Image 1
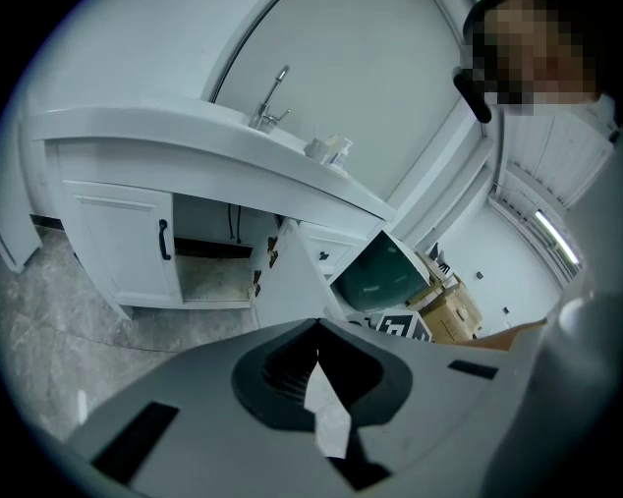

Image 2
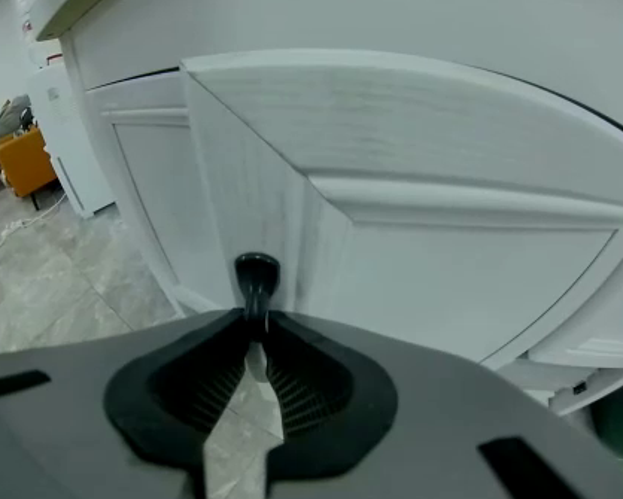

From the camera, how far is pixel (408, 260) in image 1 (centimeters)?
62.7 cm.
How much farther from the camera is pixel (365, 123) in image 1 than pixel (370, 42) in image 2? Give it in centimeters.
67.2 cm.
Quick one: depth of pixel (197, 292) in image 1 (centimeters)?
49.8 cm.
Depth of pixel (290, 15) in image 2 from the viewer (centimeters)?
8.2 cm.
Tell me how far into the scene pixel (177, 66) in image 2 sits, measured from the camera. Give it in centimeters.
11.6 cm.
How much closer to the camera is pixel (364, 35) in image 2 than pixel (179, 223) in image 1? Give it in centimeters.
53.8 cm.
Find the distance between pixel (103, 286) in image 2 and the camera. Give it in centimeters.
64.7 cm.
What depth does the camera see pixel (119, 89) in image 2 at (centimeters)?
14.2 cm.
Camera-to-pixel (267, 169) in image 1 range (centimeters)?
25.0 cm.
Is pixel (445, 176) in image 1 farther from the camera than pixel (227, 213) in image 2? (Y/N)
Y.
